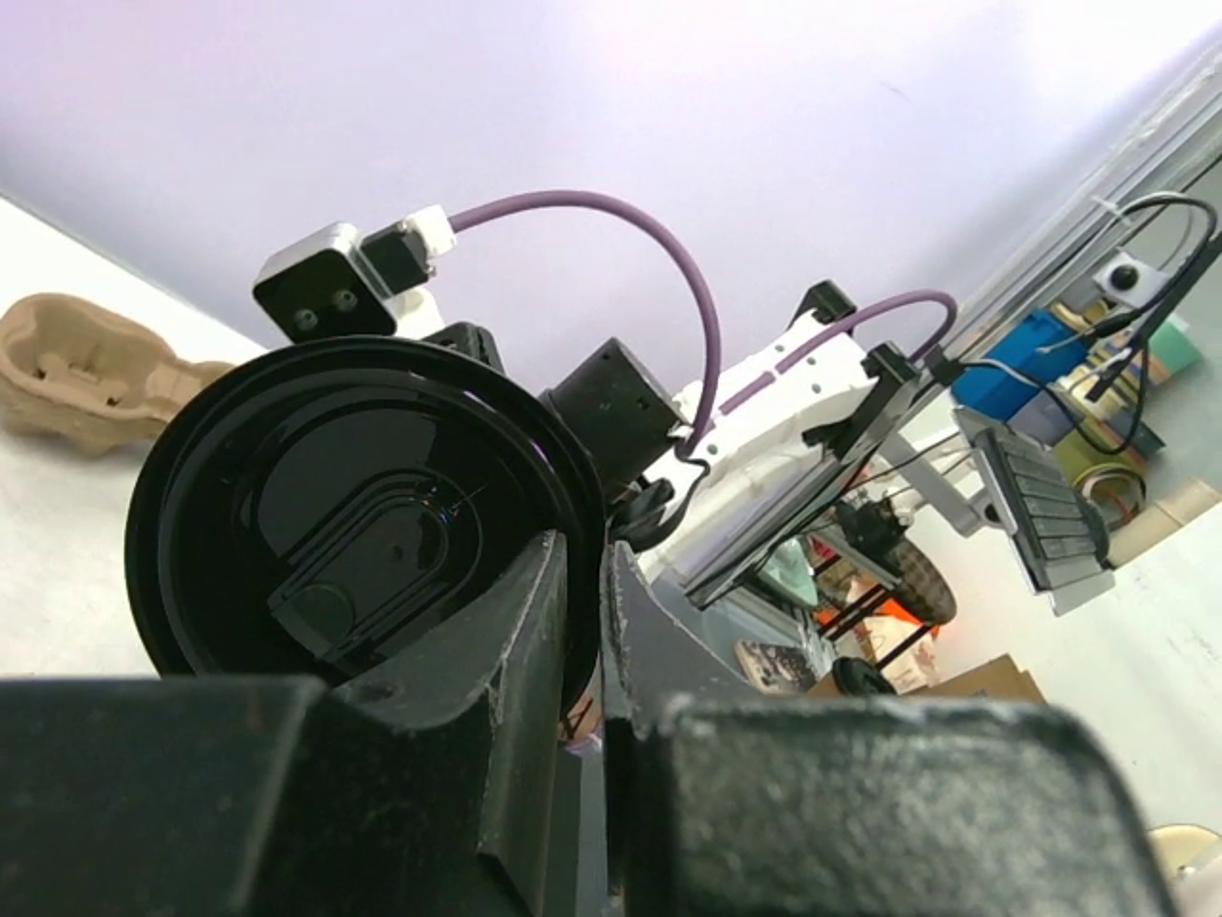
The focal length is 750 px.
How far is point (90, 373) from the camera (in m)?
0.541
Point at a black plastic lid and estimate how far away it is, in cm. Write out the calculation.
Position in the image: (346, 488)
Endpoints: (135, 494), (603, 529)
Size in pixels = sqrt((603 - 135)**2 + (529 - 494)**2) = 469 px
Real size ~ 8.8 cm
Depth = focal length * real size / size in pixels = 750 * 8.8 / 469 = 14.1 cm
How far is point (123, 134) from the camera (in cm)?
69.4
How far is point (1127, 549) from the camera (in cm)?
224.4
